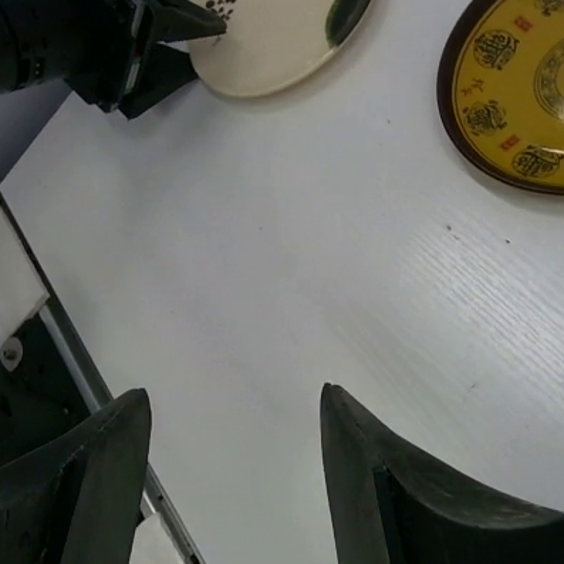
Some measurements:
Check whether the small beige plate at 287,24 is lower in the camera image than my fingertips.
No.
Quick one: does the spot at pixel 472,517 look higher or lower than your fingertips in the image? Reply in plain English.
The spot at pixel 472,517 is lower in the image.
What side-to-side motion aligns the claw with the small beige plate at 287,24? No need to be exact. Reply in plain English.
To be in line with the small beige plate at 287,24, the fingertips should slide 3 cm right.
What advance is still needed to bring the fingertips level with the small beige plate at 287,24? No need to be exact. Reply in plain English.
For the fingertips to be even with the small beige plate at 287,24, the arm must advance 34 cm.
